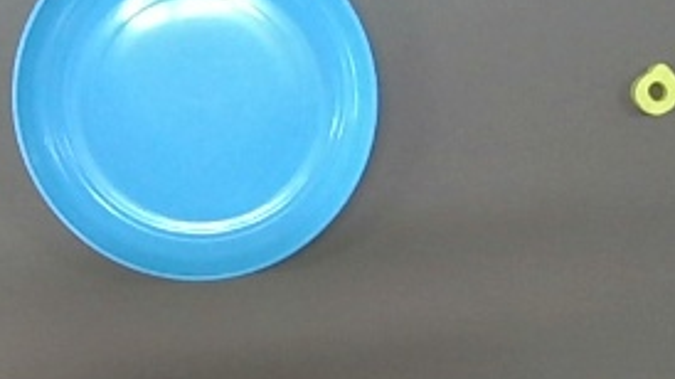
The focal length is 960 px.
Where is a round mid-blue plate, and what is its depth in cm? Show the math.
Position in the image: (195, 87)
Edge pixels: (13, 98), (375, 98)
Apparent size = 375 − 13 = 362 px
True size ≈ 19.6 cm
Distance = focal length × true size ÷ apparent size = 960 × 19.6 ÷ 362 = 52.0 cm
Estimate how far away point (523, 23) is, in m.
0.527
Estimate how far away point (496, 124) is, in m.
0.537
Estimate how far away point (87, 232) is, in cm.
53.3
